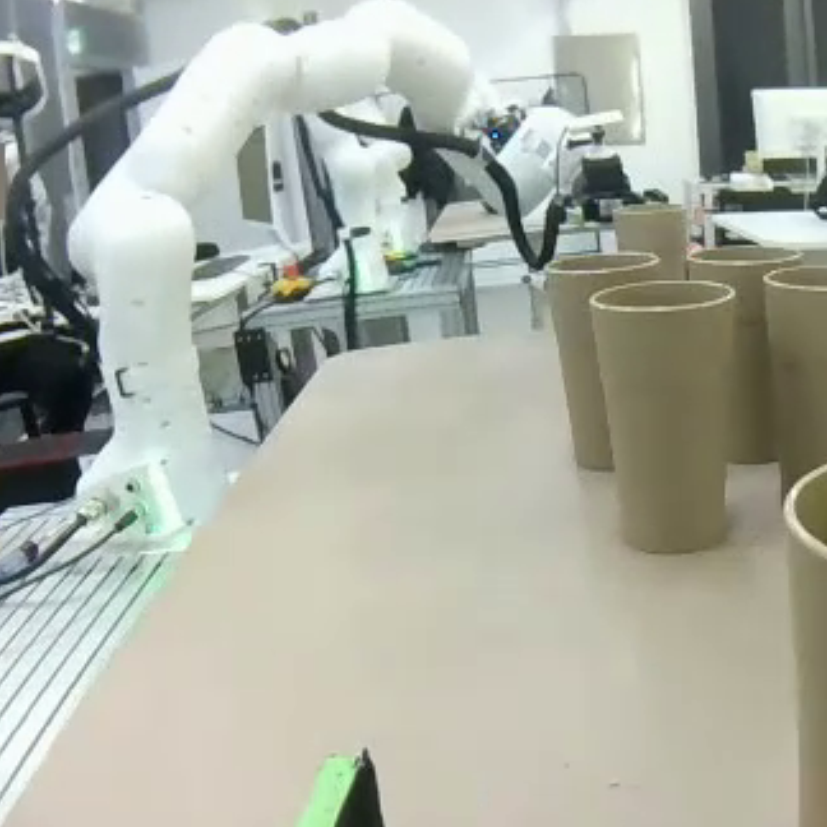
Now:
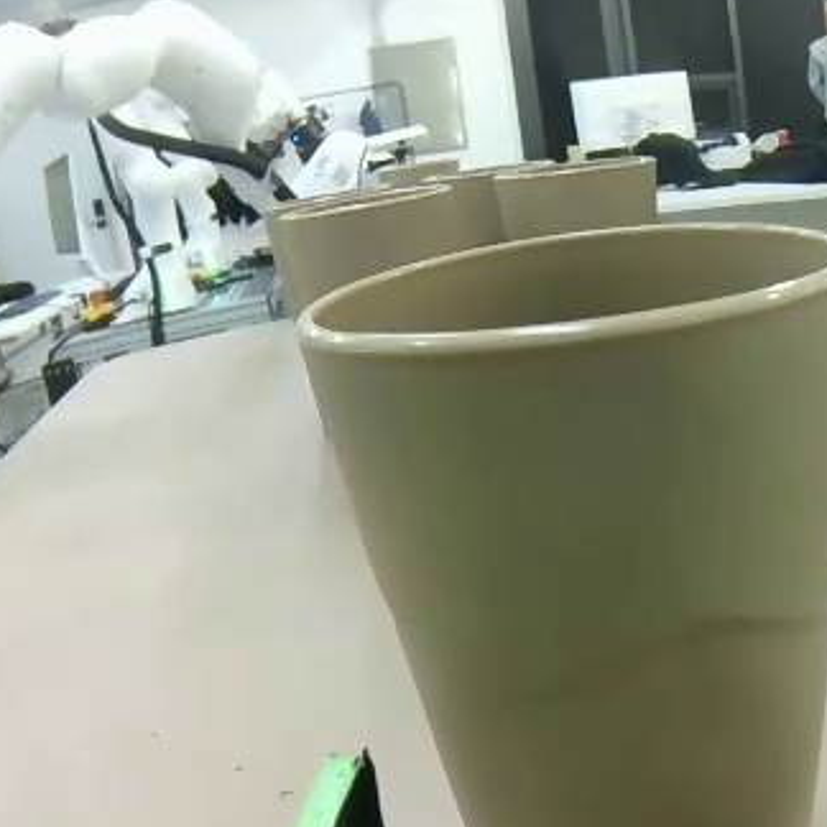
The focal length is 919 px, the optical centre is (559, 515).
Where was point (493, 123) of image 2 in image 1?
[671, 120]
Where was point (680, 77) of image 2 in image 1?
out of view
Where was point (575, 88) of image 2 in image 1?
[756, 95]
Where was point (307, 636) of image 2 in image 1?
[596, 652]
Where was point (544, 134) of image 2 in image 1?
[721, 134]
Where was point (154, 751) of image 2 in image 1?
[485, 736]
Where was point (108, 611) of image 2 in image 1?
[411, 611]
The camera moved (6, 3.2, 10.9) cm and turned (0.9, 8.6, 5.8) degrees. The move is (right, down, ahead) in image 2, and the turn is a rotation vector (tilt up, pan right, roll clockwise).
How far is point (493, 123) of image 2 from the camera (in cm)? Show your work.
In image 1: (671, 120)
Lens distortion: too large to triangulate
Estimated depth ≈ 545.1 cm
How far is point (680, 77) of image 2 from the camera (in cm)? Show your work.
In image 1: out of view, so can't triangulate
Estimated depth ≈ 517.2 cm
